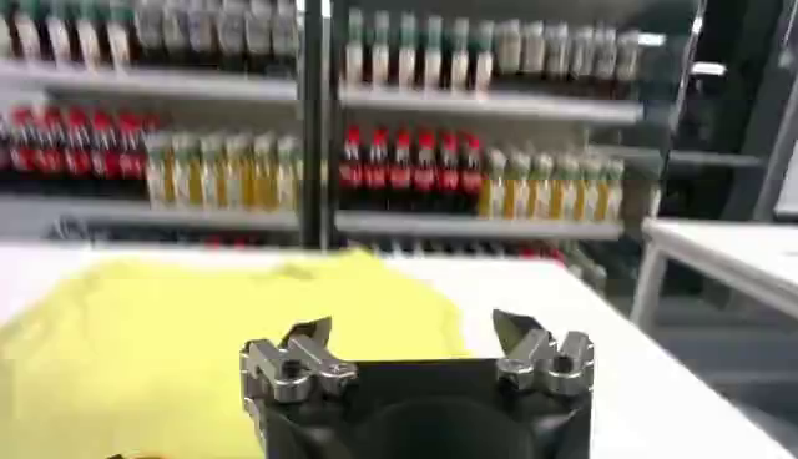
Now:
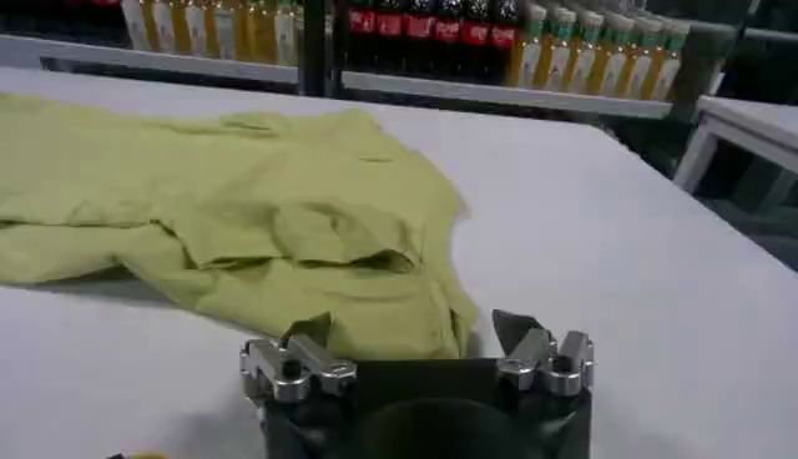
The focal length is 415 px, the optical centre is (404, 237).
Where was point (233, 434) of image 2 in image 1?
out of view
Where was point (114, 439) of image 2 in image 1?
out of view
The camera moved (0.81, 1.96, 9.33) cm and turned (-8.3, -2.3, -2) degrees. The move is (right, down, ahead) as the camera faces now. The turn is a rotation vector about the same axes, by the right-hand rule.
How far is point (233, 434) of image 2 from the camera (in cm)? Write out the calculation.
Same point in image 1: out of view, so can't triangulate
Depth: about 17.1 cm
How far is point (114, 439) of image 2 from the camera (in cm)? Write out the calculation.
Same point in image 1: out of view, so can't triangulate
Depth: about 16.4 cm
